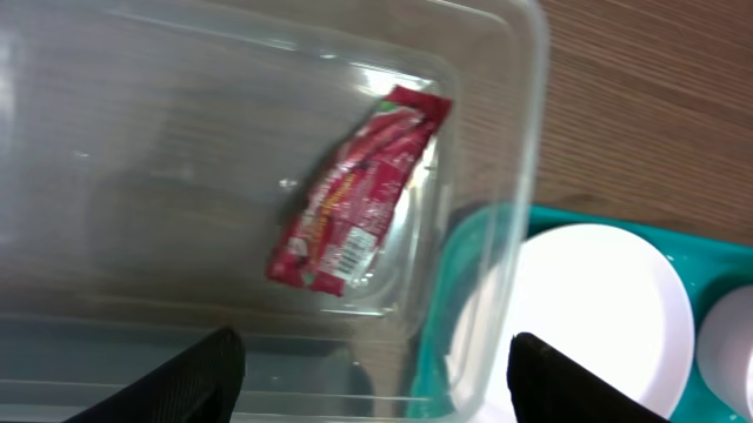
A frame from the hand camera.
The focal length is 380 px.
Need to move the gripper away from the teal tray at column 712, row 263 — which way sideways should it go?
Left
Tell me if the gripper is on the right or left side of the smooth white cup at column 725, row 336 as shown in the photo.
Left
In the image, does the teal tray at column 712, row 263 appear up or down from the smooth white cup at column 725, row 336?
Up
